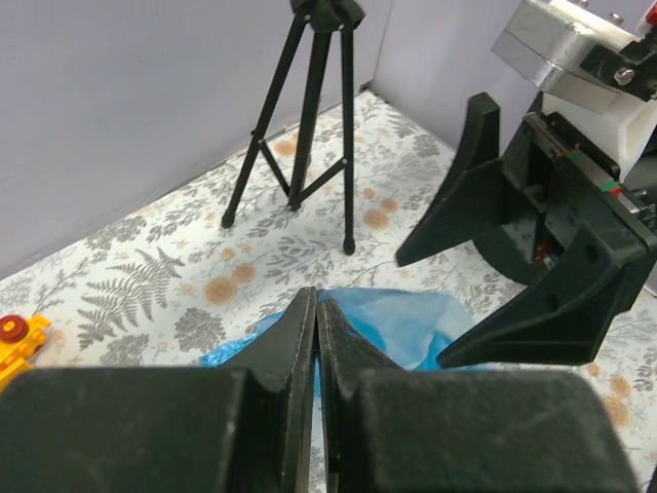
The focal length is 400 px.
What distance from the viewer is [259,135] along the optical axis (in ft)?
1.528

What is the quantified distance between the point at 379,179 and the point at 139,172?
0.375 m

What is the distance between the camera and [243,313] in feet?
1.686

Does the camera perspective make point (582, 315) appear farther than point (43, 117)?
No

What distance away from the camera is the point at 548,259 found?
0.247 metres

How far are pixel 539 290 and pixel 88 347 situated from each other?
0.471 meters

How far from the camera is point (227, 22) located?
0.509 metres

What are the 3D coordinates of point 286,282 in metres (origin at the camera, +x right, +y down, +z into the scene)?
(-0.045, 0.044, 0.548)

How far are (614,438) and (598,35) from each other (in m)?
0.153

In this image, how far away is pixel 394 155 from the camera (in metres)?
0.724

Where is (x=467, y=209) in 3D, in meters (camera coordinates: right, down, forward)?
(0.097, -0.027, 0.264)

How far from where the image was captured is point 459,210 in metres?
0.262

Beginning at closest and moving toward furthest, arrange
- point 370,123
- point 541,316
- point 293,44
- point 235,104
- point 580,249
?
point 580,249, point 541,316, point 293,44, point 235,104, point 370,123

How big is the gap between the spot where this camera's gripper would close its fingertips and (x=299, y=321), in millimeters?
43

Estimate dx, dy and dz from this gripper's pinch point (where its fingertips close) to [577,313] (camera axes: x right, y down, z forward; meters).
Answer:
(0.126, 0.013, 0.044)

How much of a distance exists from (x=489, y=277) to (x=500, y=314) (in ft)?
1.407

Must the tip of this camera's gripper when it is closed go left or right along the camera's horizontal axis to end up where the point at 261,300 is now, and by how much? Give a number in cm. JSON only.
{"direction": "left", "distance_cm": 7.6}

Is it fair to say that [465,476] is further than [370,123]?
No

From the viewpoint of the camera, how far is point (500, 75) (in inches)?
26.09

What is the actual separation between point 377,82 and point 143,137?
525mm

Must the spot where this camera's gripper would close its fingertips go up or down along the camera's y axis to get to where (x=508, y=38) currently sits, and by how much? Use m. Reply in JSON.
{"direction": "up", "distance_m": 0.105}

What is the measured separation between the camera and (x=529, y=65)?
0.501 ft

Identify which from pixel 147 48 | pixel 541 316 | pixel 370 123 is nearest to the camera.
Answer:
pixel 541 316

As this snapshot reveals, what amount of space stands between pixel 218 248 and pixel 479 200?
1.283 ft

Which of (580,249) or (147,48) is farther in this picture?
(147,48)

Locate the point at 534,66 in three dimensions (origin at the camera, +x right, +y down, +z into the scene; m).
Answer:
(0.081, -0.070, 0.151)

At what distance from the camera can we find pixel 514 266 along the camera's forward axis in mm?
587
